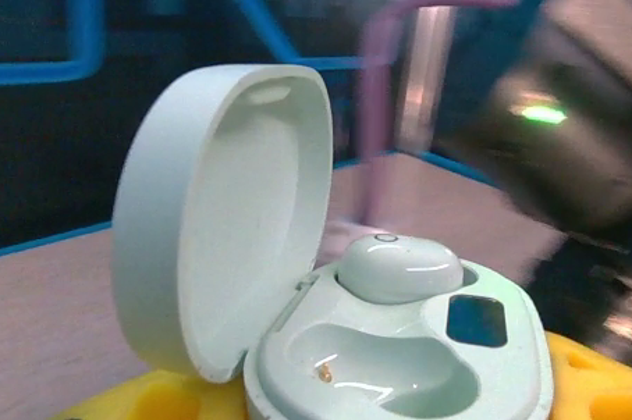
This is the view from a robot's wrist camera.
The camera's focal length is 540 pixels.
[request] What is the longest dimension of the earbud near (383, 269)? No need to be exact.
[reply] Roughly 0.02 metres.
